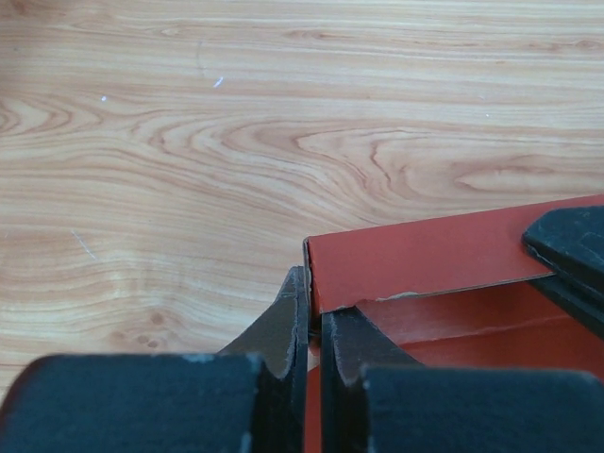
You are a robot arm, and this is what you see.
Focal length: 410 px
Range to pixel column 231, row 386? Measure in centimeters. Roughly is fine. About 3 centimeters
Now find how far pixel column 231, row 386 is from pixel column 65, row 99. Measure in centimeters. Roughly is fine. About 25 centimeters
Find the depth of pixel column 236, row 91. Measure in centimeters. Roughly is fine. About 22 centimeters
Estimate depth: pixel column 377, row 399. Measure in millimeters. About 31 millimeters
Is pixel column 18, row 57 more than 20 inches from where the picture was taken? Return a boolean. False
